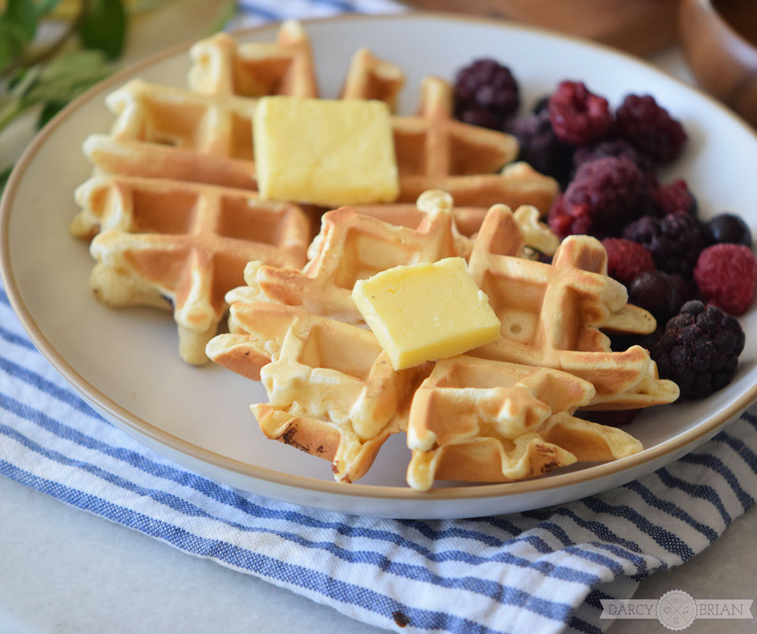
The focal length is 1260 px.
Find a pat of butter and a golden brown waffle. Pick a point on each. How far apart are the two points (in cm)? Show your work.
Pat of butter: pixel (426, 310), depth ≈ 26.9 cm
Golden brown waffle: pixel (287, 70), depth ≈ 36.0 cm
Difference across the image ≈ 7.8 cm
Depth difference = 36.0 - 26.9 = 9.1 cm
Total distance = √(difference across the image² + depth difference²) = √(7.8² + 9.1²) = 12.0 cm
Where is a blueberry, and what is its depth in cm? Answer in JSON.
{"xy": [728, 230], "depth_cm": 32.0}
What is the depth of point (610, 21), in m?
0.415
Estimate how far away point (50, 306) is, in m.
0.306
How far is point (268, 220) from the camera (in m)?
0.322
